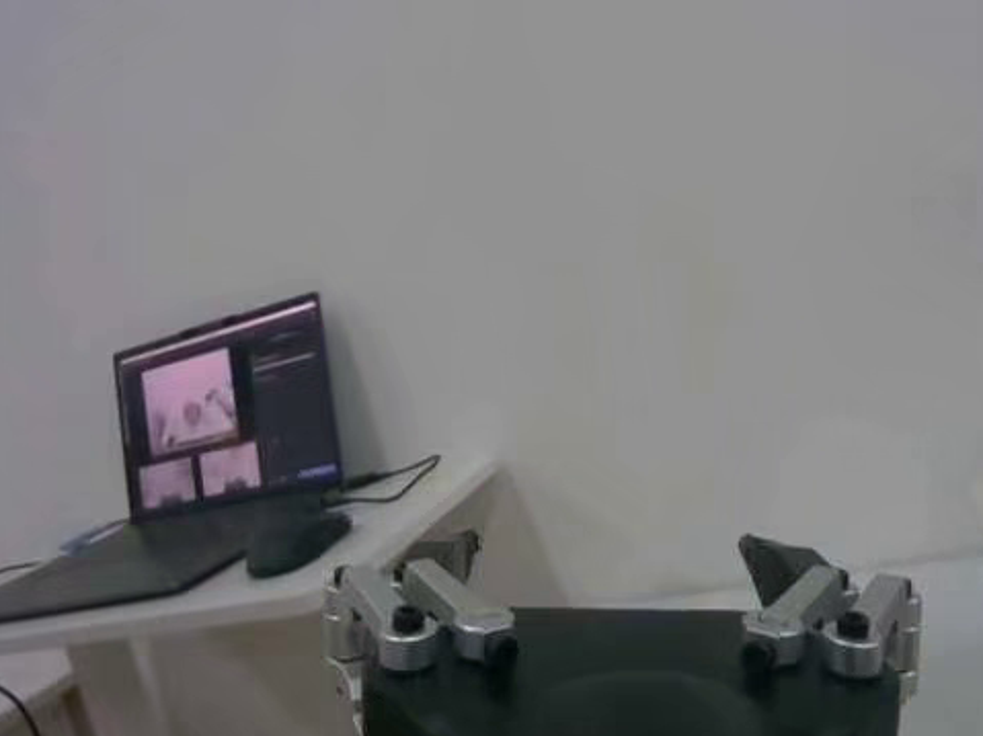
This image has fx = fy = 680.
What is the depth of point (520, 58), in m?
0.758
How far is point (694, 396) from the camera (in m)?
0.761
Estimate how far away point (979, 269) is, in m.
0.663
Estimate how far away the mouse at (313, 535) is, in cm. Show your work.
Real size ≈ 9.7 cm
Edge pixels: (248, 558), (351, 523)
Size in pixels = sqrt((351 - 248)^2 + (558 - 523)^2) = 109 px
Depth = focal length * real size / size in pixels = 680 * 9.7 / 109 = 60.5 cm
